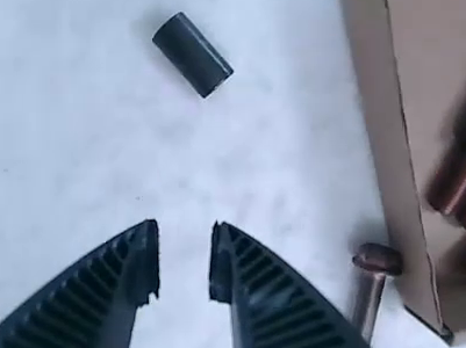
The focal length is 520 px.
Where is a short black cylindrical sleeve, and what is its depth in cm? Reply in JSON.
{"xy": [192, 56], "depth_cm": 22.1}
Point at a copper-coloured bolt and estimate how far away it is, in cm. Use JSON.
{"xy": [374, 263], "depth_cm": 23.2}
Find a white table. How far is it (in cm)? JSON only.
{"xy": [19, 157], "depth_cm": 23.3}
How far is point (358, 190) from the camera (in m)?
0.24
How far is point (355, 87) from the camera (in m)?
0.24
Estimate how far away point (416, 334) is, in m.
0.25
